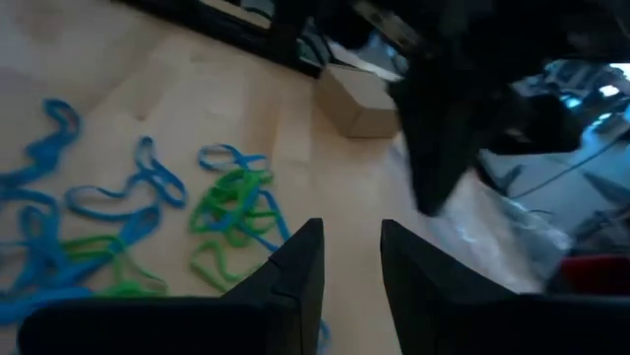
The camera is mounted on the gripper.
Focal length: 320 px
Along the camera's viewing axis, the small cardboard box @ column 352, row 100 is 420 mm out.
In the gripper frame, the vertical correction needed to align with the small cardboard box is 5 mm up.
For the fingers to line up with the small cardboard box, the hand should shift 34 mm to the right.
